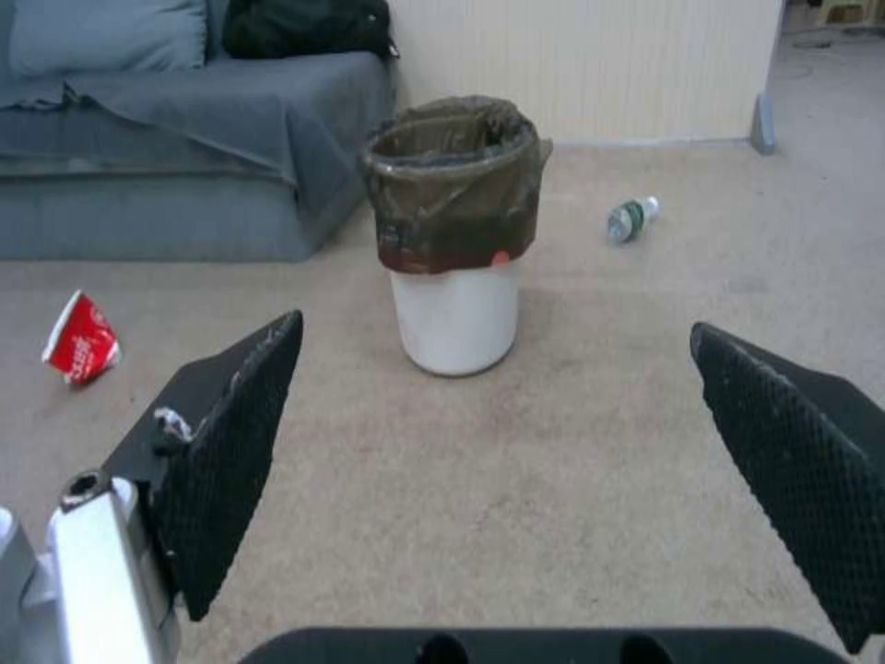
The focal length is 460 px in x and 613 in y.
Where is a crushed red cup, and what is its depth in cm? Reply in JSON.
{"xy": [81, 337], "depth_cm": 77.8}
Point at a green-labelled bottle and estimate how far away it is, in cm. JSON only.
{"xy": [631, 219], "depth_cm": 95.7}
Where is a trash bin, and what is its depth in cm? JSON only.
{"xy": [454, 234], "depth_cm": 58.8}
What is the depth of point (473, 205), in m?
0.579
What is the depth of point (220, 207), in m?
1.018
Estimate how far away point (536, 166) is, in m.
0.615
